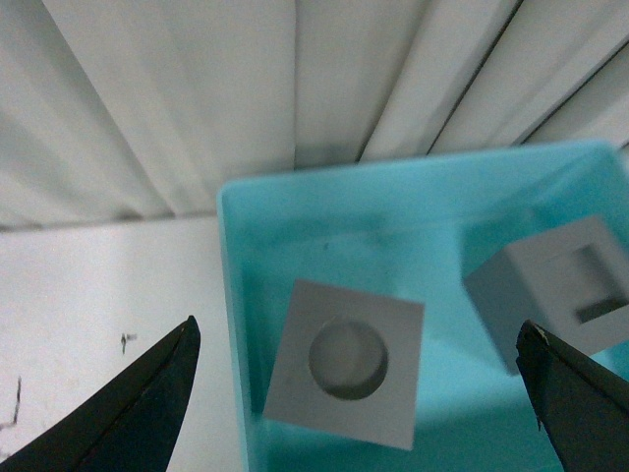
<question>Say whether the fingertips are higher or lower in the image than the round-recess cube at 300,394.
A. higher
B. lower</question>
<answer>A</answer>
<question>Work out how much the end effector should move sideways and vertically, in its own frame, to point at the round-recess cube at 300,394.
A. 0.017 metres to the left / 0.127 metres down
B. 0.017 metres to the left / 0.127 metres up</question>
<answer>A</answer>
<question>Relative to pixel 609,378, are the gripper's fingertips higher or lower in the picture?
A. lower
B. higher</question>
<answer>B</answer>
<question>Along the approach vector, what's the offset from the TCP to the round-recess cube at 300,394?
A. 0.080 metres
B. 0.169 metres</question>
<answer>A</answer>
